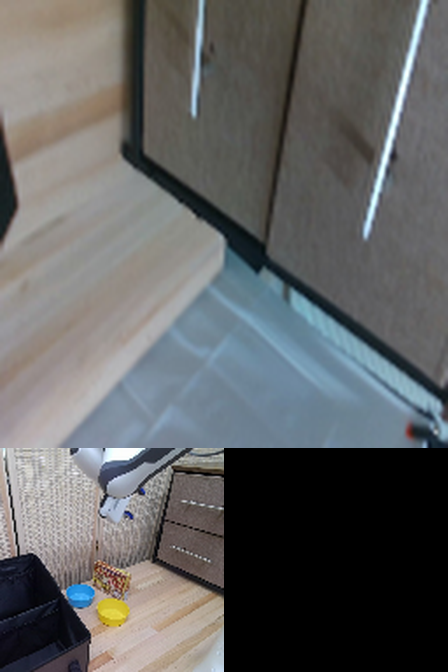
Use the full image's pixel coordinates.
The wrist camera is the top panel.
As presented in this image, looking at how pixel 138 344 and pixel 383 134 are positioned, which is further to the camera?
pixel 138 344

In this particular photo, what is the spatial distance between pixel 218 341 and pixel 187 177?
40.4cm

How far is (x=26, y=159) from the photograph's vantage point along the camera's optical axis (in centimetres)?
49.9

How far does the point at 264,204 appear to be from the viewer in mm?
504

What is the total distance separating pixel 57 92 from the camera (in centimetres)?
51.0

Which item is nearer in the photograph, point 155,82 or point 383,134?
point 383,134

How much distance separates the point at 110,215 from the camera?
643mm

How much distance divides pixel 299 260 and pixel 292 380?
1.485 feet

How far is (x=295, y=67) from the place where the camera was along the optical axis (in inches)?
17.04

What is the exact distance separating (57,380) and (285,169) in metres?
0.422

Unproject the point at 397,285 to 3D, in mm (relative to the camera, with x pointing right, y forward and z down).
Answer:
(167, 421, 45)

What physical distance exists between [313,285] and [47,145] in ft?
1.093

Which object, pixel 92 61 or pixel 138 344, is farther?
pixel 138 344

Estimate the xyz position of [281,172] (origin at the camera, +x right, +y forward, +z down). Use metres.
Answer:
(0.062, 0.471, -0.041)

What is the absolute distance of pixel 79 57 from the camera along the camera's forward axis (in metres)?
0.521

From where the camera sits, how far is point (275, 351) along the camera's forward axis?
36.06 inches

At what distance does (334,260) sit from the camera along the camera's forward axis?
0.455m
